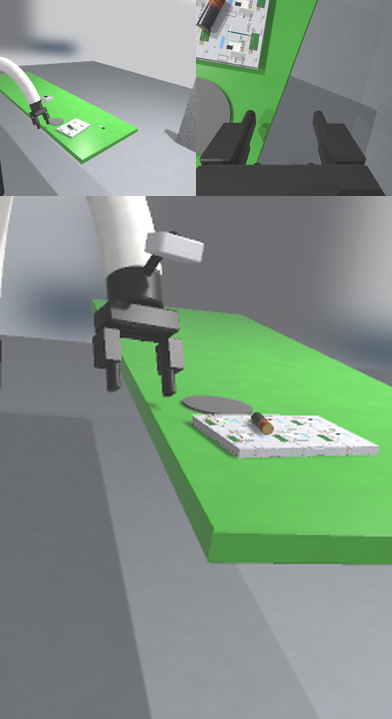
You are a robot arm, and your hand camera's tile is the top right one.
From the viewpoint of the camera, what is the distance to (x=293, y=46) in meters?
0.199

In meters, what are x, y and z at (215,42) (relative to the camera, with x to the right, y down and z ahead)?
(-0.102, -0.072, 0.170)

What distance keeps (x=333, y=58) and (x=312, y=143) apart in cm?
57.1

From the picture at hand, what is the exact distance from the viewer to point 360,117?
0.921 meters

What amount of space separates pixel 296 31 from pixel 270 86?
0.091 m

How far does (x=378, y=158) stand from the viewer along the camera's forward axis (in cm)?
91.5

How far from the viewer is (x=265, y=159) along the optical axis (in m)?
0.793

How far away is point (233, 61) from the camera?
17.2cm

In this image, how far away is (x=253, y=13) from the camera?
0.182 metres

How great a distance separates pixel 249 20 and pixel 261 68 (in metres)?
0.067

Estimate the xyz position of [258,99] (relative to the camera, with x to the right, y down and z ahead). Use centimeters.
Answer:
(-4.9, 0.2, 18.3)

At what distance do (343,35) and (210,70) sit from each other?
0.985 meters

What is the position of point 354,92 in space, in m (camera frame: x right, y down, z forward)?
(0.411, -0.037, 0.930)

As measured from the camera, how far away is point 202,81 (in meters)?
0.169

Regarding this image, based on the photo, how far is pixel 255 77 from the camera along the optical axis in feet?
0.608

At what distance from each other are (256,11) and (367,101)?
0.944 m

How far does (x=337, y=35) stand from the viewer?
94.7cm
